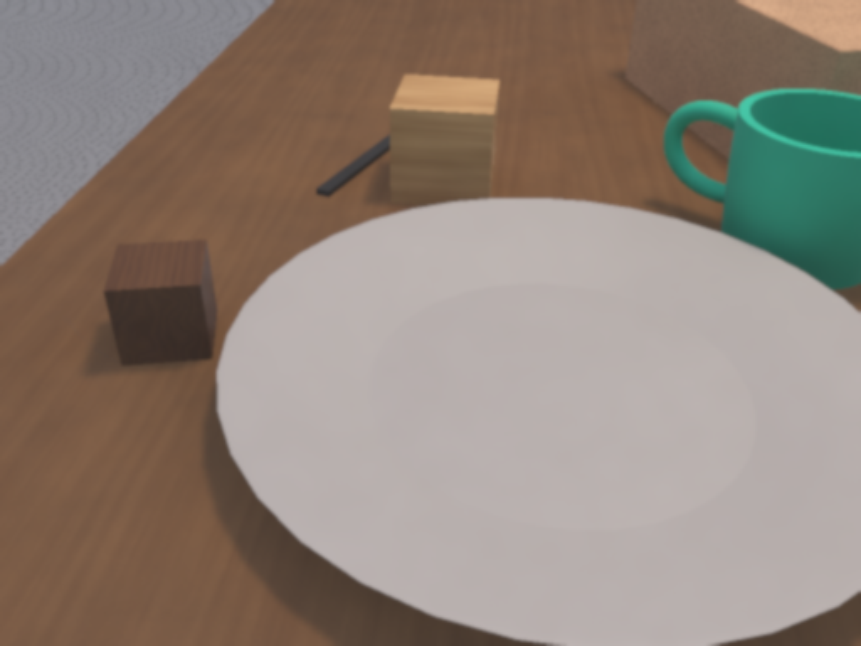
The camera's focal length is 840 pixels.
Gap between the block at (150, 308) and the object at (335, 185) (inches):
4.7
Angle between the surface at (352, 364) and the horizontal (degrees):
18
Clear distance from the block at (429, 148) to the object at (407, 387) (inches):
1.1
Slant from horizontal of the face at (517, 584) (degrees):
19
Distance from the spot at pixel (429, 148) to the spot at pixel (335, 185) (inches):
2.4
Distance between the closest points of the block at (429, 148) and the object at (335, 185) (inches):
0.6
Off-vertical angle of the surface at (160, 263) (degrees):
90
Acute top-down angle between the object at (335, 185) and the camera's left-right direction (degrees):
65
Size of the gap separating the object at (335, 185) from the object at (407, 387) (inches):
2.8
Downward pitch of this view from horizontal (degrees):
35
